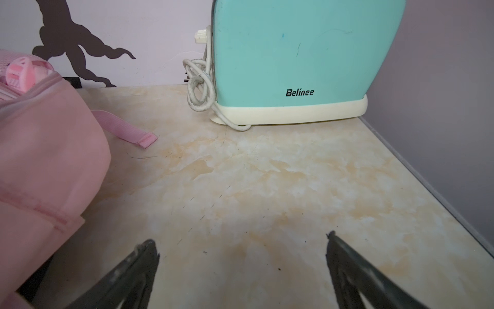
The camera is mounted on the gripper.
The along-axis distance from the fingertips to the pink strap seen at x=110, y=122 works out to 20cm.
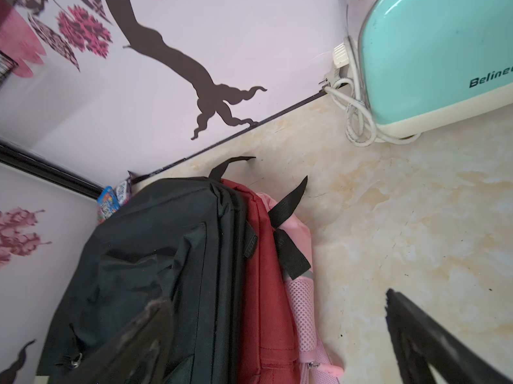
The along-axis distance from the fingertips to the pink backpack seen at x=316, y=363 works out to 7cm.
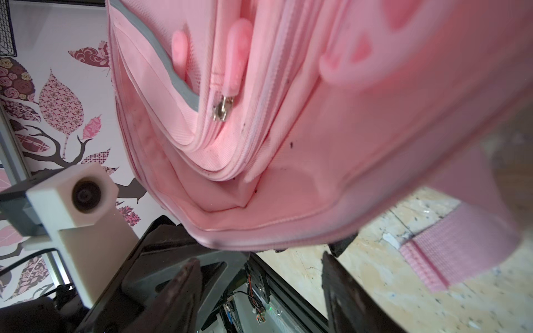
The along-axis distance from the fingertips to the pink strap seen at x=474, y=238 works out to 1cm.
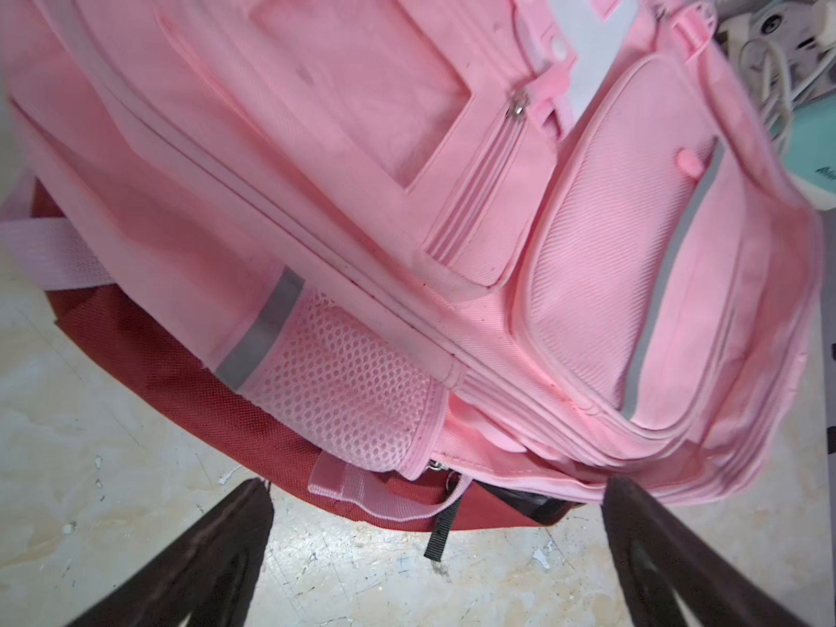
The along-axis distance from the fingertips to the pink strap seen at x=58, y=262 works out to 6cm.
